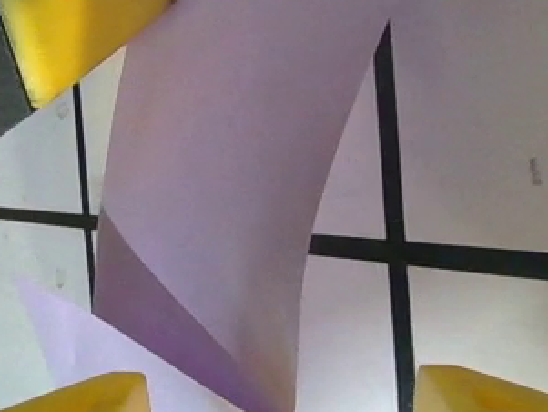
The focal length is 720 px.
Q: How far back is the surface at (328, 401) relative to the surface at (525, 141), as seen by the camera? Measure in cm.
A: roughly 3.5 centimeters
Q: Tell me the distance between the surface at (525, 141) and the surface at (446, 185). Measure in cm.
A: roughly 1.5 centimeters
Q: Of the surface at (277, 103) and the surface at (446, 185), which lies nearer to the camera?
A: the surface at (446, 185)
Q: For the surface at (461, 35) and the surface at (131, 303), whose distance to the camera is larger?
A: the surface at (131, 303)
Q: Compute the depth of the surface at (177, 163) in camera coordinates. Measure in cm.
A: roughly 16.0 centimeters
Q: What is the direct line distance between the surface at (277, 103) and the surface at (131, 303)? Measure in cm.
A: roughly 7.2 centimeters
